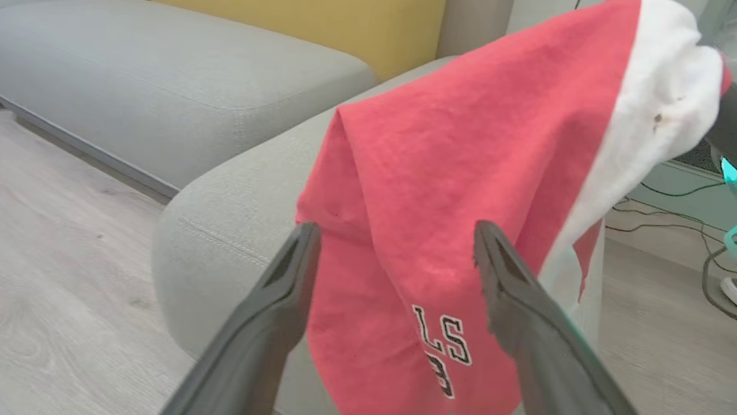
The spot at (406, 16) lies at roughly 106.4 cm from the camera.
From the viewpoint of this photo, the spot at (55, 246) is 88.8 cm away.
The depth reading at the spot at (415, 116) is 14.2 cm.
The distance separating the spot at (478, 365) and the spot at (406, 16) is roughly 109.7 cm.
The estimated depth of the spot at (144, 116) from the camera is 86.0 cm.
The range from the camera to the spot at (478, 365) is 15.1 cm.
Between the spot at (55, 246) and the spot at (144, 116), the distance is 34.2 cm.
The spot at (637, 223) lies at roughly 113.9 cm from the camera.
